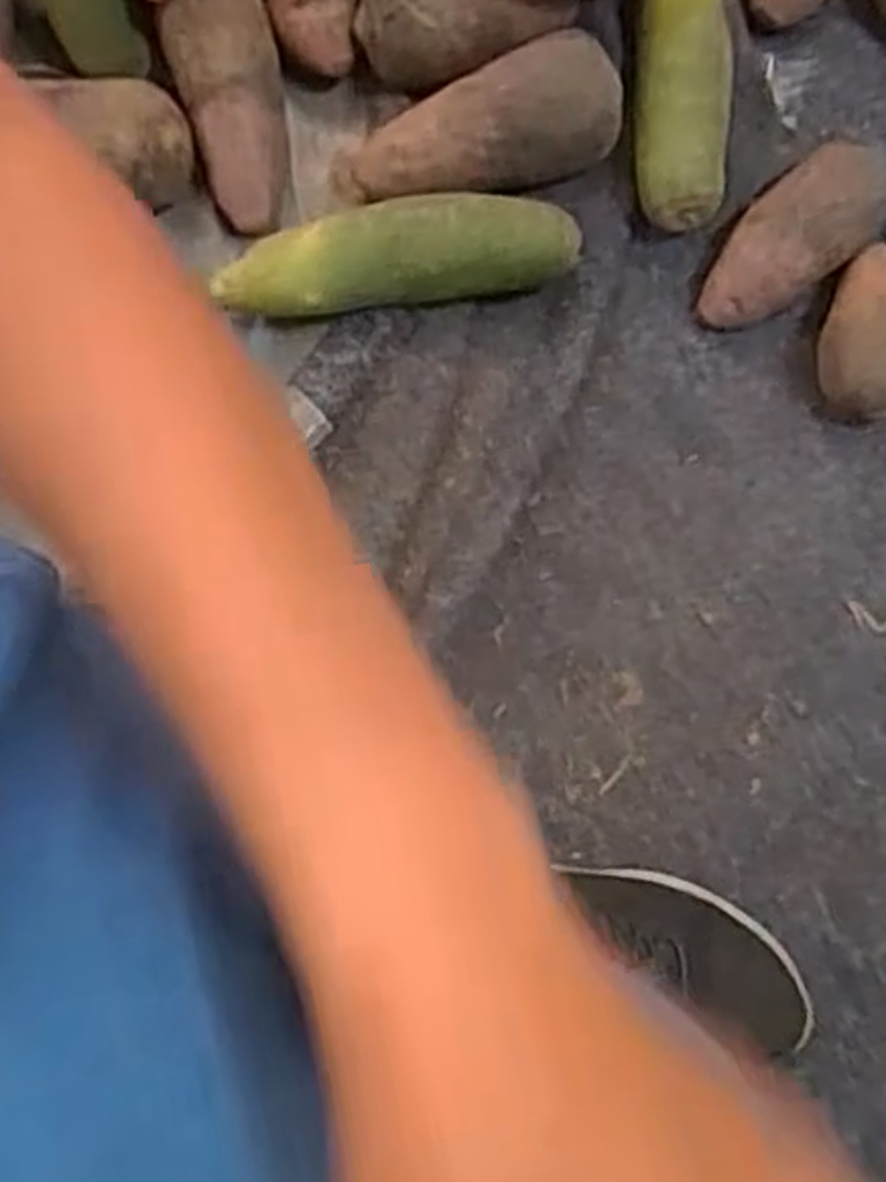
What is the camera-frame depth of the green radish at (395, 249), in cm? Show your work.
Edge pixels: (210, 279), (582, 235)
Real size parallel to the image plane ≈ 22.0 cm
Size in the image = √((582 − 210)² + (279 − 235)²) = 375 px
Focal length ≈ 1180 px
Depth = focal length × real size ÷ size in the image = 1180 × 22.0 ÷ 375 = 69.2 cm
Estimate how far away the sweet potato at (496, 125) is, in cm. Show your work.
Edge pixels: (341, 198), (612, 61)
Real size parallel to the image plane ≈ 18.1 cm
Size in the image = √((612 − 341)² + (198 − 61)²) = 304 px
Depth = focal length × real size ÷ size in the image = 1180 × 18.1 ÷ 304 = 70.3 cm
